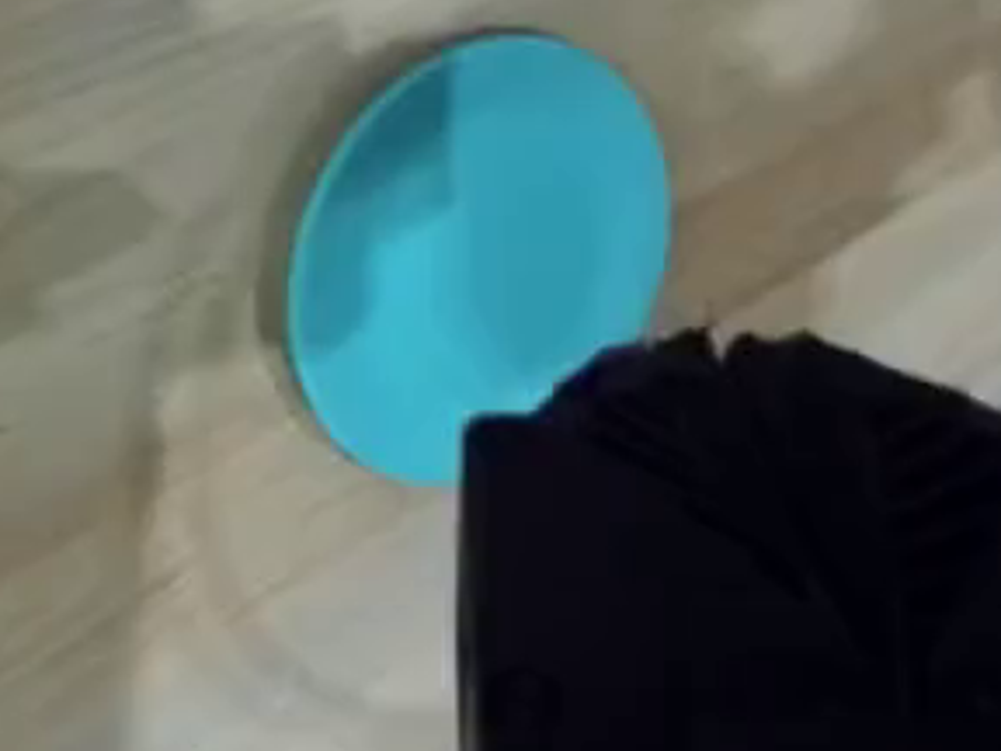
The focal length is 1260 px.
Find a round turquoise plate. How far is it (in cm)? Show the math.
Position in the image: (477, 269)
Endpoints: (299, 380), (642, 108)
Apparent size = sqrt((642 - 299)**2 + (380 - 108)**2) = 438 px
Real size ~ 11.2 cm
Depth = focal length * real size / apparent size = 1260 * 11.2 / 438 = 32.2 cm
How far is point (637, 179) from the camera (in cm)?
33.2
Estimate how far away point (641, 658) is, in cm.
13.0
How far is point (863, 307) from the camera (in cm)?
42.0
